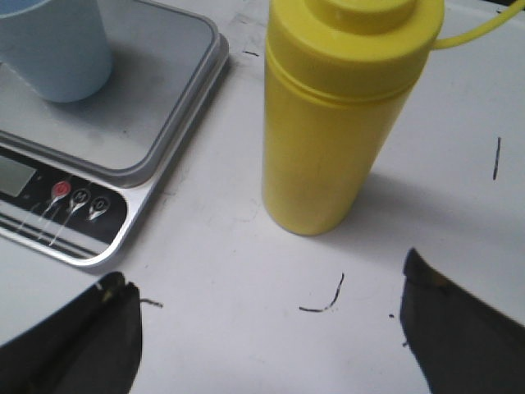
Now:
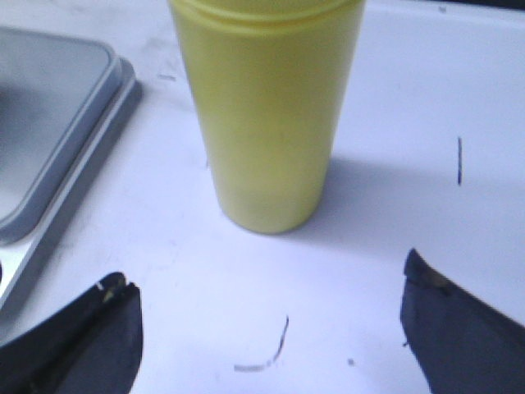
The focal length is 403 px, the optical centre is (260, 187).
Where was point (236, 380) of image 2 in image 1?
[301, 315]
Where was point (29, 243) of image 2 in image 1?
[147, 189]
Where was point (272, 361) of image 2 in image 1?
[329, 306]
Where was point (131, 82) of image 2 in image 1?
[226, 57]
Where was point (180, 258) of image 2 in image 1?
[260, 216]
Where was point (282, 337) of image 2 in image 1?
[338, 289]
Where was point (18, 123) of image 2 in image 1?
[140, 85]
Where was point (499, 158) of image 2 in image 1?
out of view
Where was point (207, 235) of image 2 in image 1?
hidden
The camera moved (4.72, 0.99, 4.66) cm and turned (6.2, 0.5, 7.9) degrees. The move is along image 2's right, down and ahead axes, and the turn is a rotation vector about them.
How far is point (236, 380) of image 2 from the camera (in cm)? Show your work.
Match in image 1: (301, 315)
Lens distortion: small
Corrected for the turn = (301, 315) rotated by (-6.2, -0.5, -7.9) degrees = (320, 358)
Shift in x = 320 - 236 = 84 px
Pixels from centre = 320 - 260 = 60 px
Depth = (focal length * move right - pixels from centre * move ahead) / shift = (403 * 4.72 - 60 * 4.66) / 84 = (1902.16 - 279.6) / 84 = 1622.56 / 84 = 19.3 cm
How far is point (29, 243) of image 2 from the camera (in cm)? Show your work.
Match in image 1: (147, 189)
Lens distortion: small
Corrected for the turn = (147, 189) rotated by (-6.2, -0.5, -7.9) degrees = (147, 249)
Shift in x = 147 - 29 = 118 px
Pixels from centre = 147 - 260 = -113 px
Depth = (focal length * move right - pixels from centre * move ahead) / shift = (403 * 4.72 - (-113) * 4.66) / 118 = (1902.16 - (-526.58)) / 118 = 2428.74 / 118 = 20.6 cm
